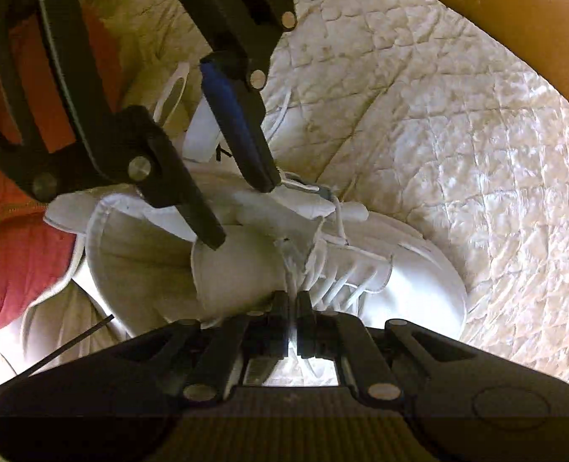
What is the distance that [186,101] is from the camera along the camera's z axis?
30.6cm

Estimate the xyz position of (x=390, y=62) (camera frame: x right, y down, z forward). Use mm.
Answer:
(102, -166, 263)

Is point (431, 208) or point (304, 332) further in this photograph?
point (431, 208)

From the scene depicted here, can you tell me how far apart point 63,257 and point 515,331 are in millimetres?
468

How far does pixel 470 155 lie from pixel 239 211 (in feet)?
0.802

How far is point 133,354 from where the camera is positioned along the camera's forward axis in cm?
7.0

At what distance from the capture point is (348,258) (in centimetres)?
21.4

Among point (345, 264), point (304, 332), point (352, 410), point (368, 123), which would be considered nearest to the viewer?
point (352, 410)

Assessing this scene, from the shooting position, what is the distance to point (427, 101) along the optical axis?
0.866ft

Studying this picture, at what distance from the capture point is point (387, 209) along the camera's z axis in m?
0.284

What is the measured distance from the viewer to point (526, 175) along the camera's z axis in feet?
0.832

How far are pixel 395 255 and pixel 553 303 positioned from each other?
23.8 centimetres

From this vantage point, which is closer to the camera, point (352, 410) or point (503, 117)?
point (352, 410)

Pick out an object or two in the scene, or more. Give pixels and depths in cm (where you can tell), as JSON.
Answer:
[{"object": "sneaker", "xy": [416, 272], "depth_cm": 24.3}, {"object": "white lace", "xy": [290, 277]}, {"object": "logo", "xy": [200, 134]}]

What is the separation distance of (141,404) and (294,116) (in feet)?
0.919

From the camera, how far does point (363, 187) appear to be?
28.7 cm

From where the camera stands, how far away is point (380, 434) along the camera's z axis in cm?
4.4

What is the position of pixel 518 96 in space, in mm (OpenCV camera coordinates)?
(247, -147, 242)
